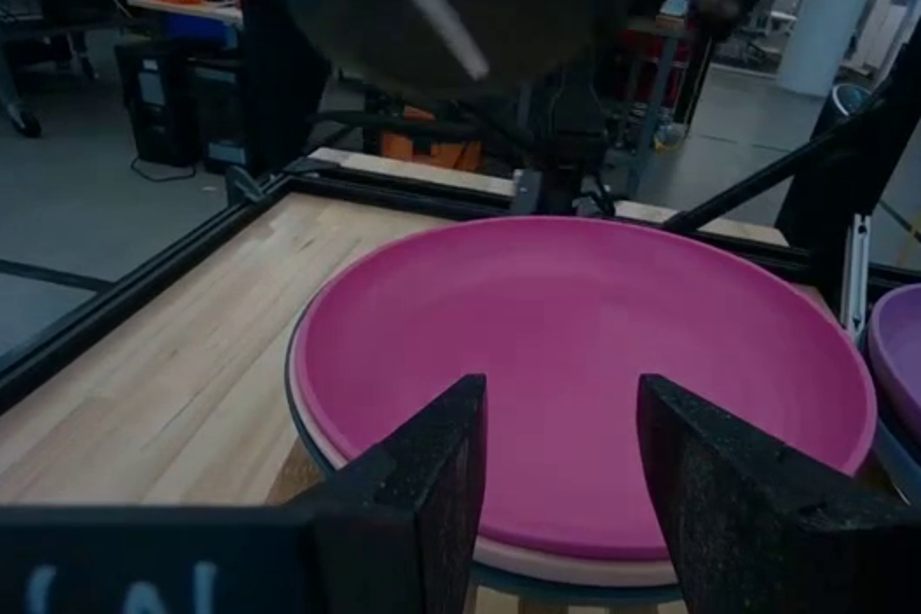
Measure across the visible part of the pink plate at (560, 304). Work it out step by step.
True size ~ 18.7 cm
Edges: (293, 344), (871, 431)
Size in the image = sqrt((871 - 293)**2 + (431 - 344)**2) = 585 px
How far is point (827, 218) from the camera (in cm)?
75.5
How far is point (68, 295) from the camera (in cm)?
202.0
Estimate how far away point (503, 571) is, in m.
0.142
